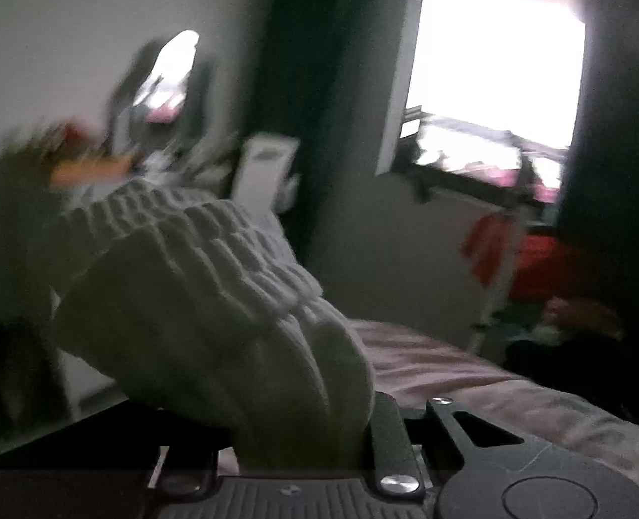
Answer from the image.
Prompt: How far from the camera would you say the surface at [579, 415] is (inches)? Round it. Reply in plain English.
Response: The surface at [579, 415] sits about 20 in away.

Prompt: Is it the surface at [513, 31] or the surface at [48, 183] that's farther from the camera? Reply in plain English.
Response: It would be the surface at [513, 31].

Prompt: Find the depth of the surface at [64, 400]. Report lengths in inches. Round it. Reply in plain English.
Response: Maybe 38 in.

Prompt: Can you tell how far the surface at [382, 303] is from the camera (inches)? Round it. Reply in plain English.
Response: 72 in, roughly.

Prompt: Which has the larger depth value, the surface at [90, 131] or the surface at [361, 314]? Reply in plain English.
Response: The surface at [361, 314].

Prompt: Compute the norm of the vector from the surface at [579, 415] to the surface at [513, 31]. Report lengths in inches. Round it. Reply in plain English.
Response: I get 72 in.

